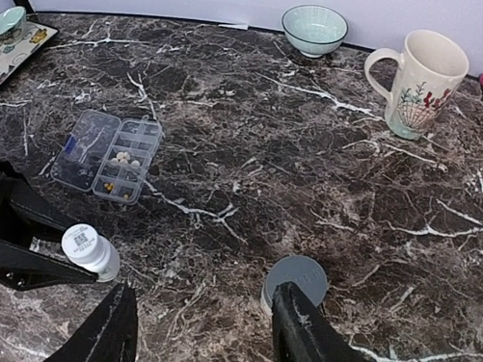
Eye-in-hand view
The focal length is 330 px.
[request] Need the left-right offset of the small white bottle wrt the fingertips.
[reply] Left by 7.4 cm.
[request] Along the approach axis only, how far from the fingertips to the small white bottle?
[reply] ~7.8 cm.
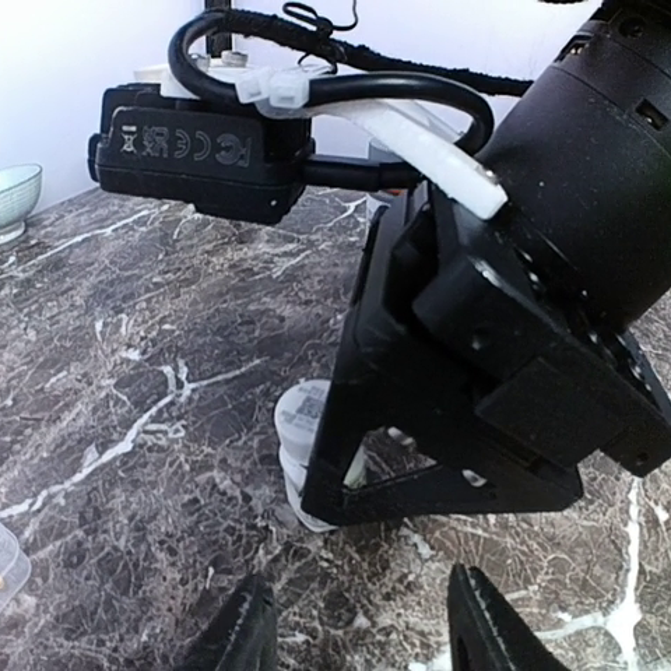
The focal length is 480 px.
[request] Need the left-right offset of the square black QR-style code wrt the fingertips.
[reply] Left by 1.7 cm.
[request] Along the approach axis only, how far from the fingertips to the square black QR-style code?
[reply] ~6.4 cm.
